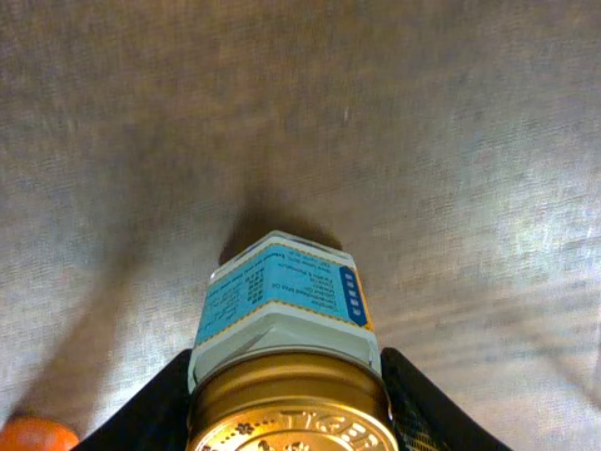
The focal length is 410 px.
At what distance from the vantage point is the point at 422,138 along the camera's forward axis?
100 mm

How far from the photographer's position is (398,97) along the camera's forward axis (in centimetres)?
9.5

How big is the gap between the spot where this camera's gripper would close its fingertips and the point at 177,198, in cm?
5.2

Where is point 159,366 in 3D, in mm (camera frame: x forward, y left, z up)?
(133, 47, -47)

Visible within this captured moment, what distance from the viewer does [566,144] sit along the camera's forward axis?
0.336 feet

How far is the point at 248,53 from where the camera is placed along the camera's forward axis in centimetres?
9.0

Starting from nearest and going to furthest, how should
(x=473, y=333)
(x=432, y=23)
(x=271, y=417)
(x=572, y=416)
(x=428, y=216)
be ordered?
(x=271, y=417)
(x=432, y=23)
(x=428, y=216)
(x=473, y=333)
(x=572, y=416)

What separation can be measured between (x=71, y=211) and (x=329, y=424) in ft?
0.28

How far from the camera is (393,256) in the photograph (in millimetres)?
116

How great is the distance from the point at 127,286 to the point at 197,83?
0.06 meters

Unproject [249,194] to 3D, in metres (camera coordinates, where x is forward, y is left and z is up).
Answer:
(0.106, 0.013, 0.008)

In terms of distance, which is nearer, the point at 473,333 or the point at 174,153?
the point at 174,153

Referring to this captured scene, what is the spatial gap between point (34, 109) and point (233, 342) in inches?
2.84

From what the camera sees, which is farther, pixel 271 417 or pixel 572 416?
pixel 572 416

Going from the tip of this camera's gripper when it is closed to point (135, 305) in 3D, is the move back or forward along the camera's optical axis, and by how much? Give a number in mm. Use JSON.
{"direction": "forward", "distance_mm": 26}

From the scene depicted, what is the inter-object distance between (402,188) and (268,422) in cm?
6.6

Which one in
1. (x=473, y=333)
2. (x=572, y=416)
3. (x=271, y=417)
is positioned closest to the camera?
(x=271, y=417)

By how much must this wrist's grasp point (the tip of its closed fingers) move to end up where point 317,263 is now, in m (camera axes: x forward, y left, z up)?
(0.003, -0.006, 0.025)

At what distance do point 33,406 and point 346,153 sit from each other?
5.52 inches

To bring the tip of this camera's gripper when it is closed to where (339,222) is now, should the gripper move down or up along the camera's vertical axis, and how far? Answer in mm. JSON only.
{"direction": "up", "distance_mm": 35}

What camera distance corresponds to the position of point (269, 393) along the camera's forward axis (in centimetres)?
6.6

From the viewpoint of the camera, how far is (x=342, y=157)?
102 millimetres

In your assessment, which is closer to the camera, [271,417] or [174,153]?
[271,417]

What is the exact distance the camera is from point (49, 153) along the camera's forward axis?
9.9 centimetres

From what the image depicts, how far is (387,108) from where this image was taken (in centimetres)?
9.7

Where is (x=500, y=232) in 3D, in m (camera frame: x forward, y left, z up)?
(0.114, -0.056, -0.002)

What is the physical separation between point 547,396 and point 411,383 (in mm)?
106
